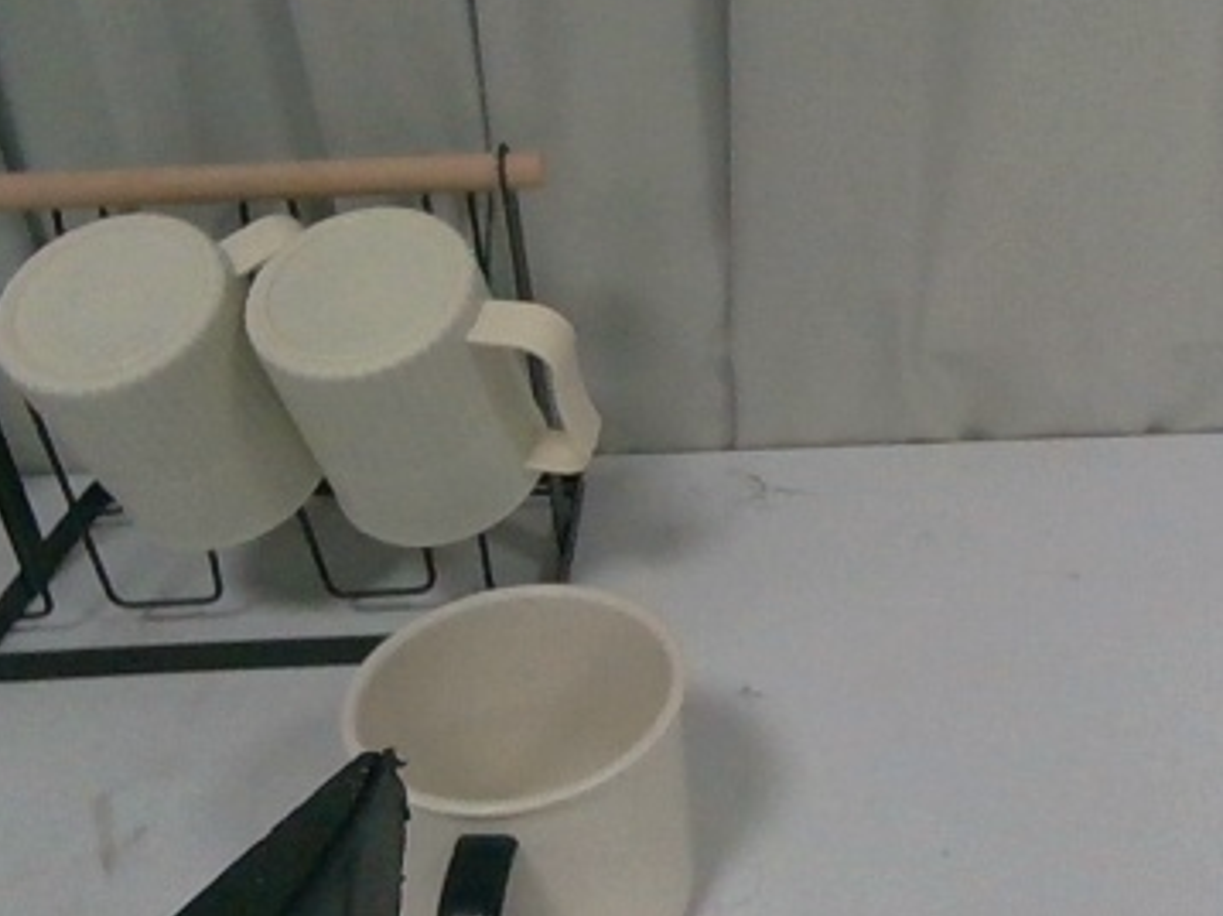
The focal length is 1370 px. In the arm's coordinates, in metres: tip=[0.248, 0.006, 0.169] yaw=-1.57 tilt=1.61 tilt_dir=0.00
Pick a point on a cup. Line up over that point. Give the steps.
Cup: pixel (524, 702)
Spot straight below the gripper: below the picture
Gap right in the picture ≈ -0.102 m
Gap up in the picture ≈ 0.274 m
Picture right, in the arm's axes = (cos(yaw), sin(yaw)) = (cos(-1.57), sin(-1.57)) = (0.001, -1.000)
Picture up, in the arm's axes = (-sin(yaw), cos(yaw)) = (1.000, 0.001)
Move = gap right × picture right + gap up × picture up = -0.102 × (0.001, -1.000) + 0.274 × (1.000, 0.001) = (0.274, 0.102) m
Goal = tip + move = (0.248, 0.006) + (0.274, 0.102) = (0.522, 0.108) m
Length of the move = √(0.274² + 0.102²) = 0.292 m
Lined up already (within 0.02 m)? 0.292 ≥ 0.02, so no
